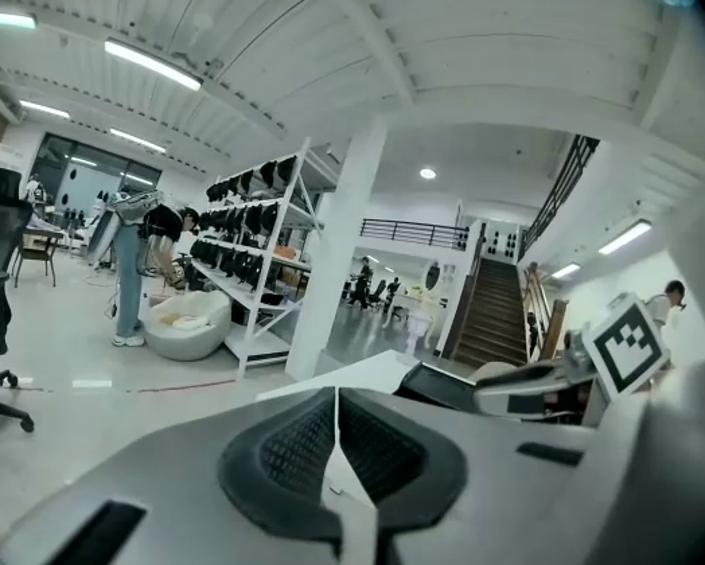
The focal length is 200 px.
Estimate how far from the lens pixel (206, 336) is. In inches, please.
54.2 inches
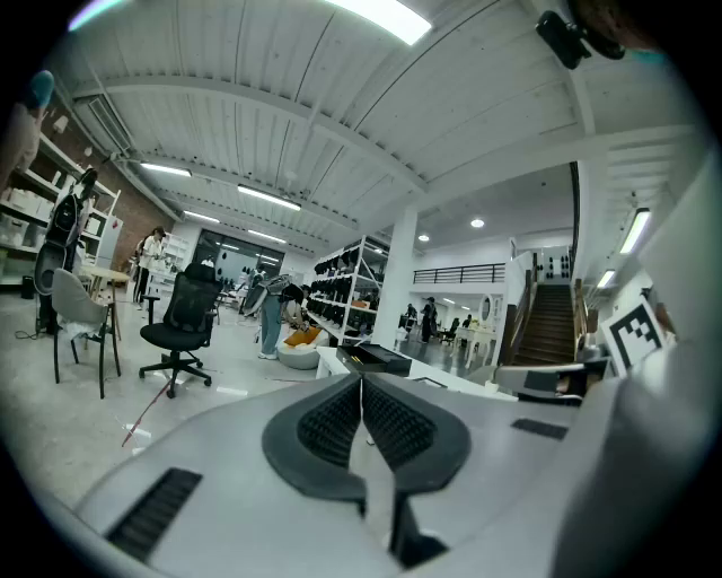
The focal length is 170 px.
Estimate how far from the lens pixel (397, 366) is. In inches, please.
26.3 inches
